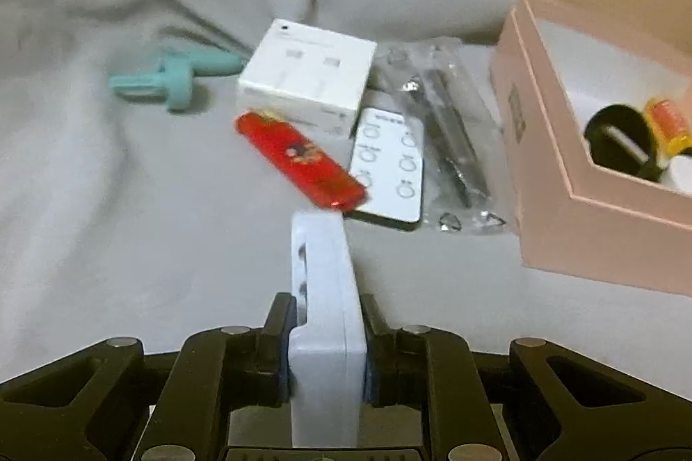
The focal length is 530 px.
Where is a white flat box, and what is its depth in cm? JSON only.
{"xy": [309, 73], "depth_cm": 29.3}
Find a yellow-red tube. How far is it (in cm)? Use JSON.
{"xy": [671, 125], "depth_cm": 32.9}
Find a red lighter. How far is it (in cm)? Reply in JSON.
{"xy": [298, 156], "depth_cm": 25.9}
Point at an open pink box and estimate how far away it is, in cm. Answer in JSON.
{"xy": [549, 167], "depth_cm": 24.2}
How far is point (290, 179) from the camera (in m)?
0.26
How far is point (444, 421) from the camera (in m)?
0.07
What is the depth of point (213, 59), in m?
0.32
